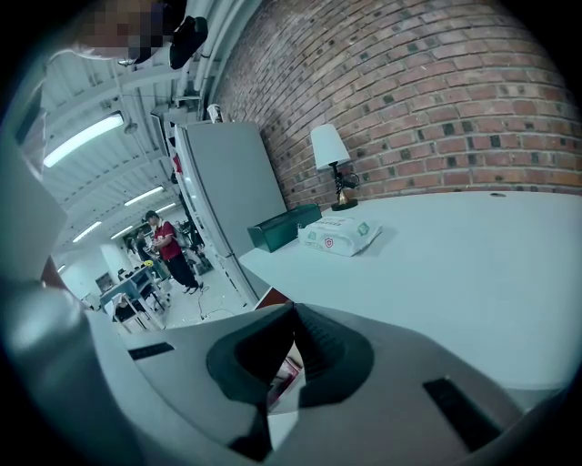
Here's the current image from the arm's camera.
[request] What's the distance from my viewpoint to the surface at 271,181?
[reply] 96 centimeters
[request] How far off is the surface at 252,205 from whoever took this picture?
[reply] 87 centimeters
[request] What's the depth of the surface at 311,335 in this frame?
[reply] 8 centimeters
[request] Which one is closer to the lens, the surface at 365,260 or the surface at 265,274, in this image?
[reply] The surface at 365,260
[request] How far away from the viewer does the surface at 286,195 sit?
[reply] 107 centimeters
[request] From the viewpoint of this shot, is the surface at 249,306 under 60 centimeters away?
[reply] No
